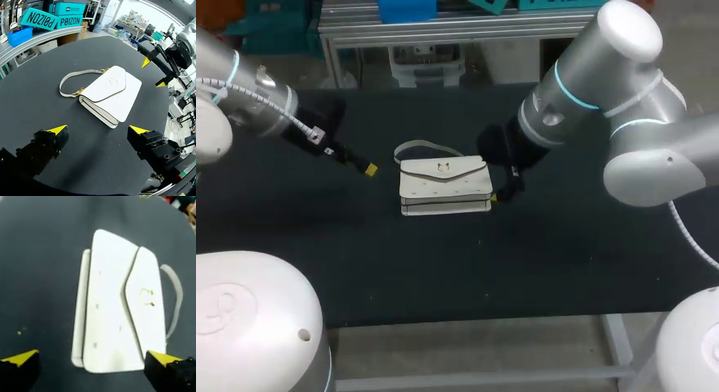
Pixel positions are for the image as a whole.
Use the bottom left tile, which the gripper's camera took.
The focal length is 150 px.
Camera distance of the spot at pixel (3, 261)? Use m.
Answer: 0.209 metres
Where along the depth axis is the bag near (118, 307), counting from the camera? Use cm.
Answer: 18.2 centimetres
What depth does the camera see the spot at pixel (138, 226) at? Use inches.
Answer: 14.3 inches
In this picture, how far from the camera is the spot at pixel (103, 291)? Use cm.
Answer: 18.2 centimetres
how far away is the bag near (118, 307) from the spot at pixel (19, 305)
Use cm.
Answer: 14.2 centimetres
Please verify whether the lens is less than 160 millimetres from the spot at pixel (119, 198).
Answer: no
